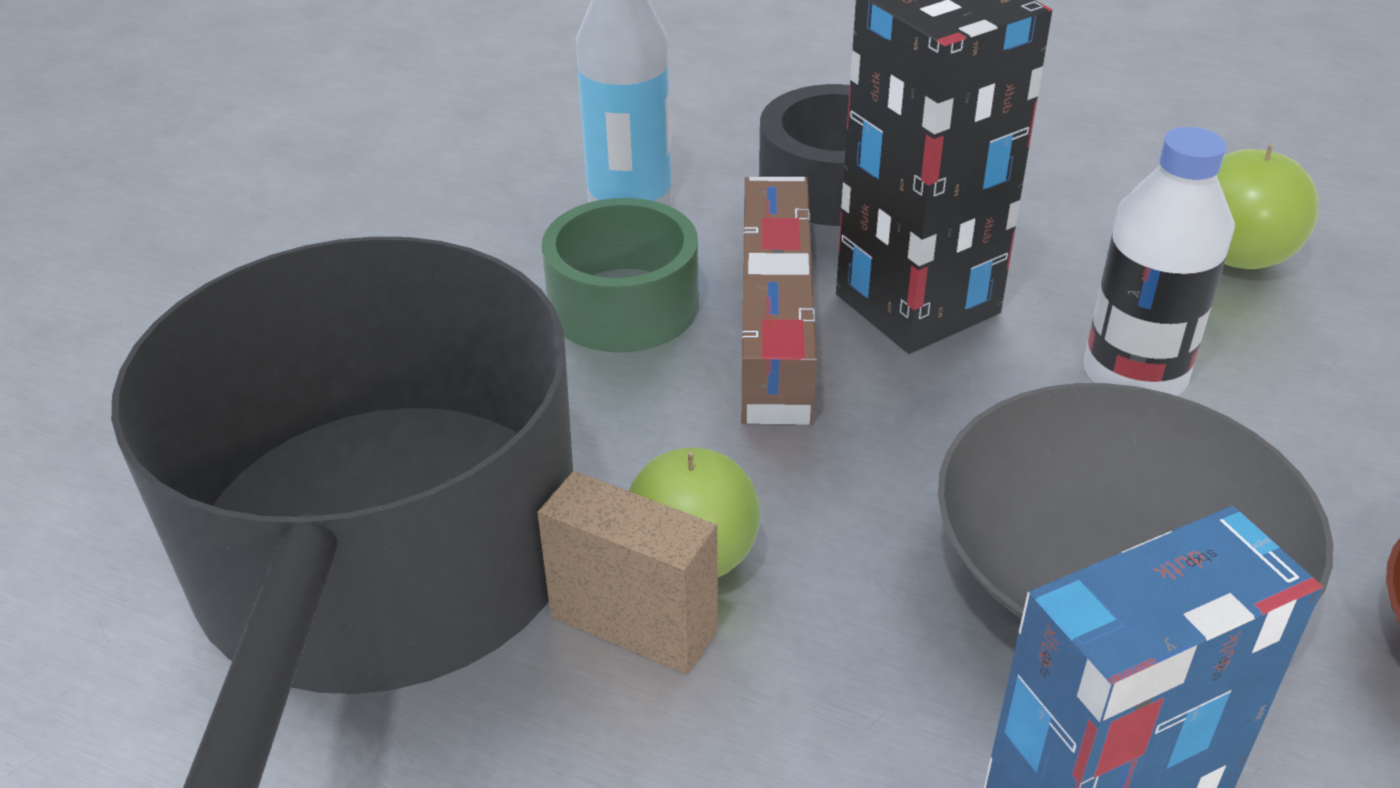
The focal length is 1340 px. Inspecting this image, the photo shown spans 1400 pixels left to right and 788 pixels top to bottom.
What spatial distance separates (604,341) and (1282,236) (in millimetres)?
410

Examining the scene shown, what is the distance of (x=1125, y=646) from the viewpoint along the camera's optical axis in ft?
1.299

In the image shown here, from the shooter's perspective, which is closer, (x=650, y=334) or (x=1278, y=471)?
(x=1278, y=471)

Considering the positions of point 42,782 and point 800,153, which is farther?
point 800,153

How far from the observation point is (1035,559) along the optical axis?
0.659 meters

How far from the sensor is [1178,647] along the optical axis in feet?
1.297

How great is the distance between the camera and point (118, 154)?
3.179ft

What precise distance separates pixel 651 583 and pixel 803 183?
34.5 cm

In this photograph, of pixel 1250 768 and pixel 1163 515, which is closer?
pixel 1250 768

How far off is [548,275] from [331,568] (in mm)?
282

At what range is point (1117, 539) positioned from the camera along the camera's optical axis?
2.194ft

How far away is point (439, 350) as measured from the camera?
0.721m

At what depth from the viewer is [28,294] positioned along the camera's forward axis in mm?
842

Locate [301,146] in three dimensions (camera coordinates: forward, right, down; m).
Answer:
(0.975, -0.289, -0.179)

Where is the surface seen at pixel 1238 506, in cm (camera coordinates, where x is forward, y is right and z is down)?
(66.8, 26.7, 5.6)

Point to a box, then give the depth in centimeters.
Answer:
[630, 570], 58.5 centimeters

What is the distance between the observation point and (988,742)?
0.585 metres

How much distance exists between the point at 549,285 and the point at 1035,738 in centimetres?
44.2
